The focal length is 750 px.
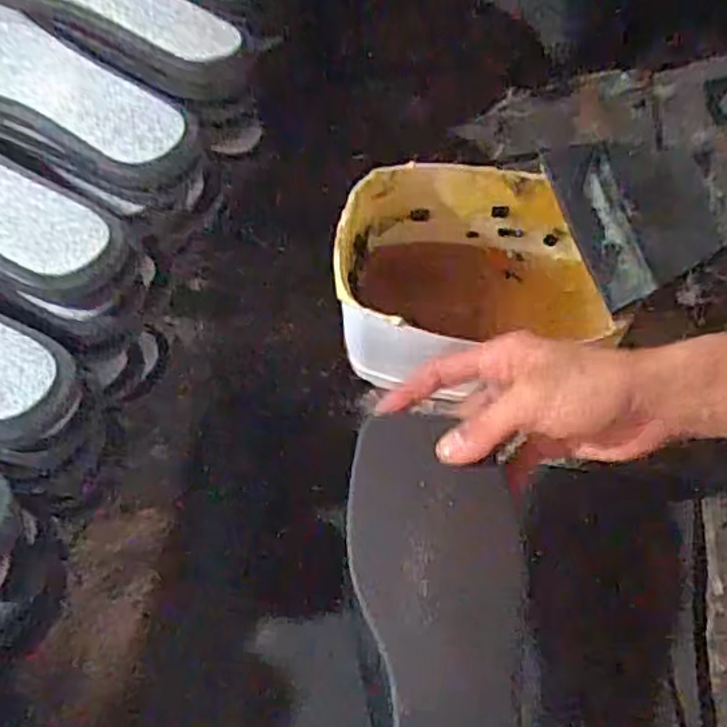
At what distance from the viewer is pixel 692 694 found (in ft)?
1.495

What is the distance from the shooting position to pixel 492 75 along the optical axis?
0.682 metres

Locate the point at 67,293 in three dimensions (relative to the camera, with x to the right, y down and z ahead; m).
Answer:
(-0.167, -0.037, 0.440)

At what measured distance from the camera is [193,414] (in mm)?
480

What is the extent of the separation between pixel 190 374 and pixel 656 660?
0.354 meters

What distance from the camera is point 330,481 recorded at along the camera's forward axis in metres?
0.503

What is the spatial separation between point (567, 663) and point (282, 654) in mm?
186

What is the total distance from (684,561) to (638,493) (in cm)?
5.5

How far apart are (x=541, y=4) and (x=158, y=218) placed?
0.389 meters

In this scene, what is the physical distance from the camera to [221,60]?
0.511m

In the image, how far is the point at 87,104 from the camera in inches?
19.21

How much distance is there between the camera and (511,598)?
0.497 metres

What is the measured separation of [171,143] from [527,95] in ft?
1.187

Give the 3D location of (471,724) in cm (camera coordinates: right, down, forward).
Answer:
(6.9, 23.0, 45.5)

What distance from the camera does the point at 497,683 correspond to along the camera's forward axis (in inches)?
18.47

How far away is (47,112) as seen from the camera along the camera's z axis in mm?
490

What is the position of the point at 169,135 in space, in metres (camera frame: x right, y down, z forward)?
(-0.116, -0.135, 0.475)
